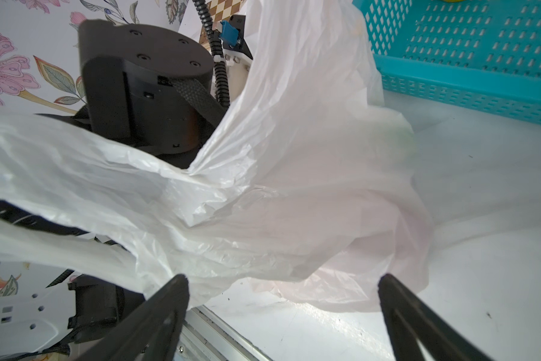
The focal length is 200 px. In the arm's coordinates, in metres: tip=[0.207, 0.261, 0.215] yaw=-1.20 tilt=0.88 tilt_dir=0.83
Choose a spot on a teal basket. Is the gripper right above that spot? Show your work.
Teal basket: at (484, 55)
Spot straight below the gripper: (351, 253)
Offset right in the image ≈ 0.177 m
Offset up in the image ≈ 0.213 m
Image right, in the arm's axes = (cos(yaw), sin(yaw)) = (cos(-1.20), sin(-1.20)) = (0.362, -0.932)
Image up, in the arm's axes = (-sin(yaw), cos(yaw)) = (0.932, 0.362)
Move = offset right · image right + offset up · image up = 0.177 · (0.362, -0.932) + 0.213 · (0.932, 0.362) = (0.263, -0.088) m
Goal = tip + move = (0.207, 0.261) + (0.263, -0.088) = (0.470, 0.173) m
Distance to move = √(0.263² + (-0.088)²) = 0.277 m
Lined up (within 0.02 m)? 0.277 ≥ 0.02, so no
